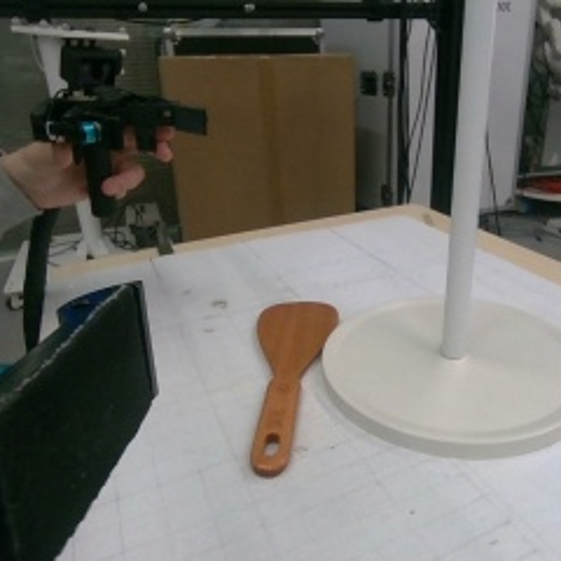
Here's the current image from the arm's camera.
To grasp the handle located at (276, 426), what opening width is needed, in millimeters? About 26 mm across.
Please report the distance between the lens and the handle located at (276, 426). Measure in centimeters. The depth is 33.9 cm.
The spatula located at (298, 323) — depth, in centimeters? Approximately 46.8 cm.
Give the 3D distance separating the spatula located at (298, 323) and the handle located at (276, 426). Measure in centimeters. 14.2 cm or so.
